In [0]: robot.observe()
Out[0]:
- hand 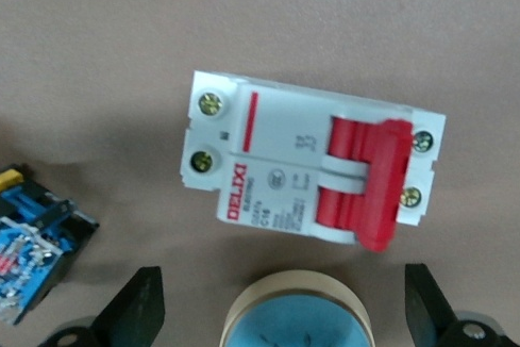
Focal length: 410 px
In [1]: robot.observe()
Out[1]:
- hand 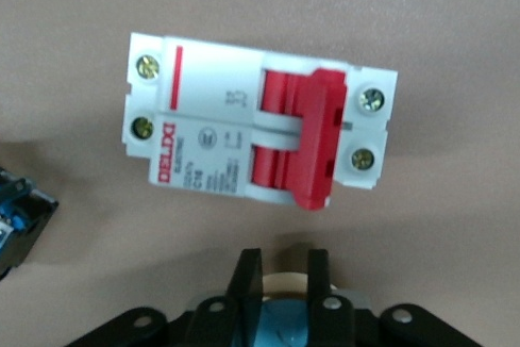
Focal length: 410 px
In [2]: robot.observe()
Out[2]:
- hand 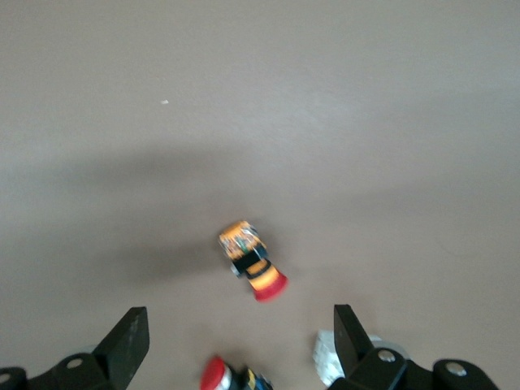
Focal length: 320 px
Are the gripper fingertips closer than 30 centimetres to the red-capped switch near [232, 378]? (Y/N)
Y
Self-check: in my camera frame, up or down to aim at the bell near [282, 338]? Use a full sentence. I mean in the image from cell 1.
For pointing at the bell near [282, 338], the required shift in the wrist image is down.
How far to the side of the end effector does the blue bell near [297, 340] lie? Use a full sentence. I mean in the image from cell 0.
Seen from the wrist camera, the blue bell near [297, 340] is offset from the fingertips by 0.6 centimetres right.
